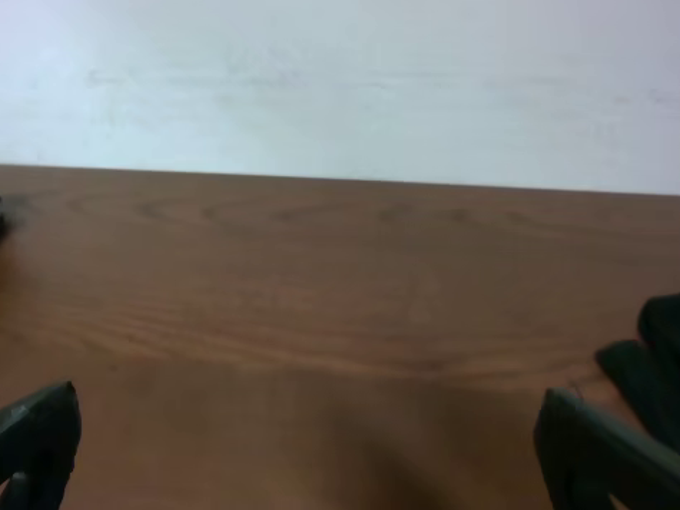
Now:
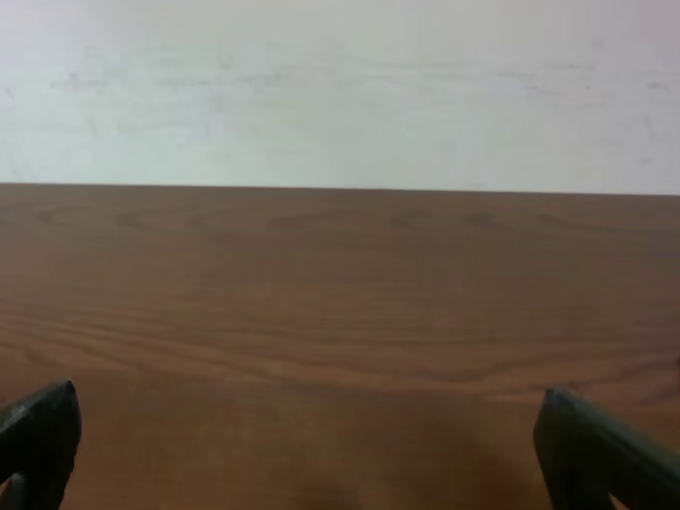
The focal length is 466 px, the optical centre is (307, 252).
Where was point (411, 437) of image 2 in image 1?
[383, 415]
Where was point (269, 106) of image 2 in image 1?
[273, 105]
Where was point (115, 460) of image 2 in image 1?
[163, 430]
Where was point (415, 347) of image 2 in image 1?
[392, 340]
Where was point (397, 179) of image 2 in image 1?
[388, 172]
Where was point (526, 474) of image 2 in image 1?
[463, 445]
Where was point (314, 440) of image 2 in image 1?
[310, 417]
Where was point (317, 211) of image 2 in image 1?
[316, 203]
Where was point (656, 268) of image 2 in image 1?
[600, 269]
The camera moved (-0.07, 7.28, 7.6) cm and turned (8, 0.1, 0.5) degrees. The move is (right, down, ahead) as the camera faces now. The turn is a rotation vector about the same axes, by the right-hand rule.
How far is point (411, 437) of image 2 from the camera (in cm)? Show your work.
Same point in image 1: (383, 415)
Lens distortion: small
Without the rotation = (383, 415) rotated by (-8, -0.1, -0.5) degrees = (389, 492)
Shift in y = 492 - 437 = 55 px
Pixels from centre = 492 - 252 = 240 px
Depth = (focal length * move down - pixels from centre * move ahead) / shift = (466 * 7.28 - 240 * 7.6) / 55 = (3392.48 - 1824) / 55 = 1568.48 / 55 = 28.5 cm
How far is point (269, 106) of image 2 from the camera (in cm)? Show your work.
Same point in image 1: (273, 105)
Lens distortion: small
Without the rotation = (273, 105) rotated by (-8, -0.1, -0.5) degrees = (272, 174)
Shift in y = 174 - 106 = 68 px
Pixels from centre = 174 - 252 = -78 px
Depth = (focal length * move down - pixels from centre * move ahead) / shift = (466 * 7.28 - (-78) * 7.6) / 68 = (3392.48 - (-592.8)) / 68 = 3985.28 / 68 = 58.6 cm
